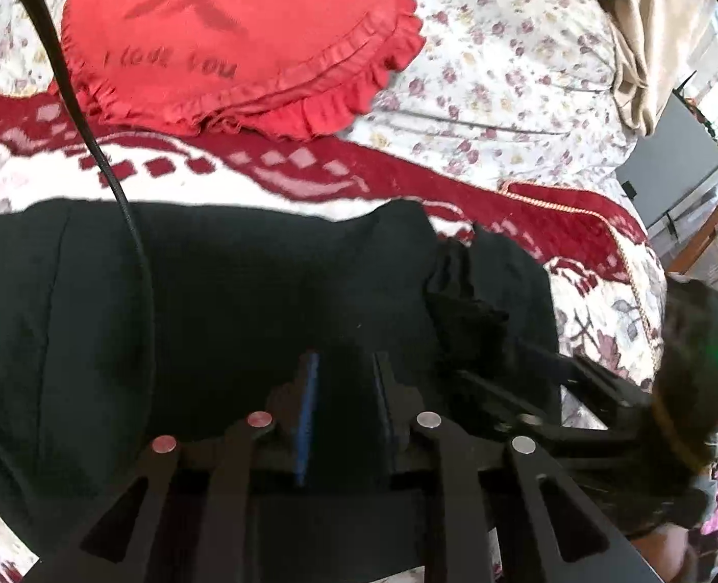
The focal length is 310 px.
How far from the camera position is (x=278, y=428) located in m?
0.078

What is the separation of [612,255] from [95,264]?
2.021 feet

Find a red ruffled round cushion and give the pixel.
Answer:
(245, 41)

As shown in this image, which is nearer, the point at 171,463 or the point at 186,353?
the point at 171,463

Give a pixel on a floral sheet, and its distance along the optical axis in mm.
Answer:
(500, 66), 395 mm

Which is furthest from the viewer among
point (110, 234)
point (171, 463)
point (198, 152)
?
point (198, 152)

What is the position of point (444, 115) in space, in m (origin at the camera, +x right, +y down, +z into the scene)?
(0.127, -0.254, 0.395)

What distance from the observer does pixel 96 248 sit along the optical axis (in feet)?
0.317

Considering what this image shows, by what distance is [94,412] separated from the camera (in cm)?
7.9

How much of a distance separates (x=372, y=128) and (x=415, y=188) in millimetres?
150

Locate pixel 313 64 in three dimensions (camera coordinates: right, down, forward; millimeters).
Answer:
(-40, -212, 237)

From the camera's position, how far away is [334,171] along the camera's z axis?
0.258 m

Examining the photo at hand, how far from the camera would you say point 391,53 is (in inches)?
10.99

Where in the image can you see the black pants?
(225, 301)

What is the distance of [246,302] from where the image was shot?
0.132m

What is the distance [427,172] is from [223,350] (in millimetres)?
320

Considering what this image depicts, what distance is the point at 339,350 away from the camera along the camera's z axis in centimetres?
14.8

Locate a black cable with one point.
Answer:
(107, 168)

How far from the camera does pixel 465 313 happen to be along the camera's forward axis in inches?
7.06

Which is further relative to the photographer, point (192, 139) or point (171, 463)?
point (192, 139)

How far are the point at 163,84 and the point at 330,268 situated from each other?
228 mm
